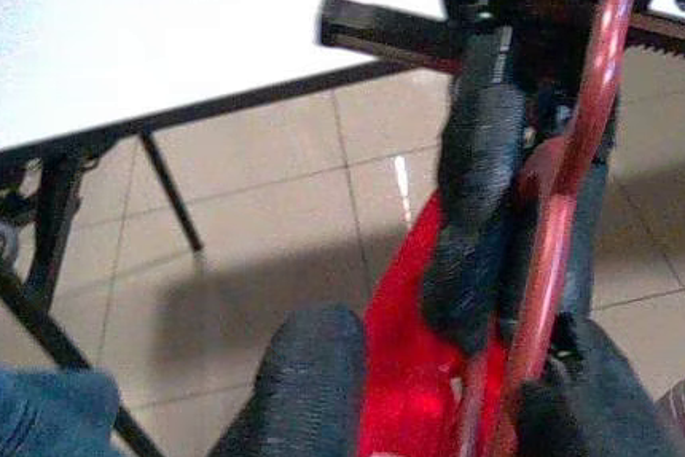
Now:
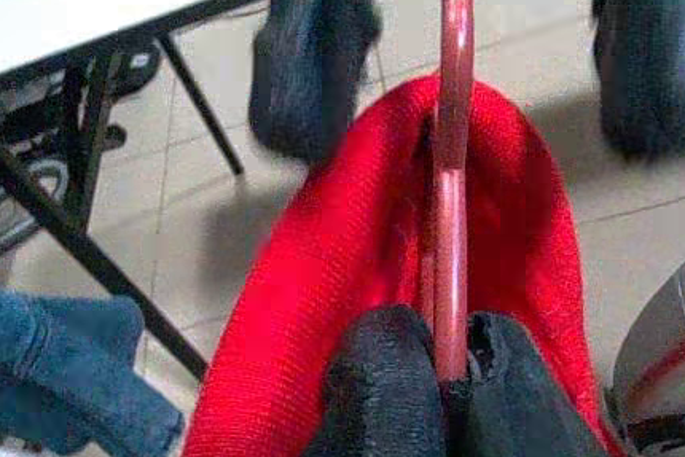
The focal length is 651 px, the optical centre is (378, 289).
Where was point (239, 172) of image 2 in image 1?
[198, 248]
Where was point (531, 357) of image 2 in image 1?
on the gripper
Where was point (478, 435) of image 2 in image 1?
on the gripper
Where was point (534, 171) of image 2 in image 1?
moved
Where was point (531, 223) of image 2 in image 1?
moved
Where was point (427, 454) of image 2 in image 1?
on the gripper
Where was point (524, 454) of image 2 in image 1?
on the gripper
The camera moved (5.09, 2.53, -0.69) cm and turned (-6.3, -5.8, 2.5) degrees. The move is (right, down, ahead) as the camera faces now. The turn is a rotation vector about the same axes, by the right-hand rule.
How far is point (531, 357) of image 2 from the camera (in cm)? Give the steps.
In image 1: it moves with the camera, so can't triangulate
Depth by eye ~ 7.8 cm
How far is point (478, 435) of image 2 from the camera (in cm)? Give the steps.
In image 1: it moves with the camera, so can't triangulate
Depth by eye ~ 6.7 cm
